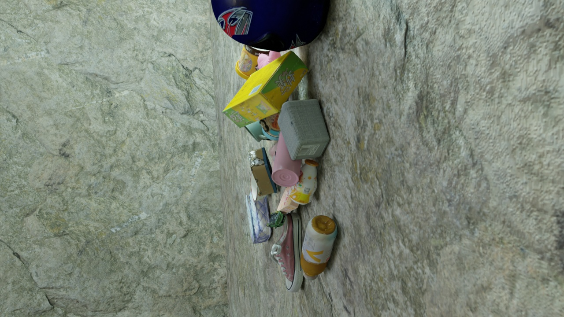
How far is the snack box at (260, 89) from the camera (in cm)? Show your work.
Edge pixels: (295, 54), (238, 127)
Physical size ≈ 23.9 cm
Apparent size = sqrt((295 - 238)^2 + (127 - 54)^2) = 93 px
Focal length ≈ 400 px
Depth = focal length * physical size / apparent size = 400 * 23.9 / 93 = 102.8 cm
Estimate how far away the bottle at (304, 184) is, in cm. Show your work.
Edge pixels: (316, 161), (296, 203)
Physical size ≈ 11.4 cm
Apparent size = sqrt((316 - 296)^2 + (203 - 161)^2) = 47 px
Depth = focal length * physical size / apparent size = 400 * 11.4 / 47 = 97.0 cm
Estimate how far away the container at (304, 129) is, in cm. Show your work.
Edge pixels: (303, 100), (303, 159)
Physical size ≈ 13.8 cm
Apparent size = 159 - 100 = 59 px
Depth = focal length * physical size / apparent size = 400 * 13.8 / 59 = 93.6 cm
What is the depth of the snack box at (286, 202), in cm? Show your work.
Edge pixels: (291, 187), (282, 212)
Physical size ≈ 7.4 cm
Apparent size = sqrt((291 - 282)^2 + (212 - 187)^2) = 27 px
Depth = focal length * physical size / apparent size = 400 * 7.4 / 27 = 109.6 cm
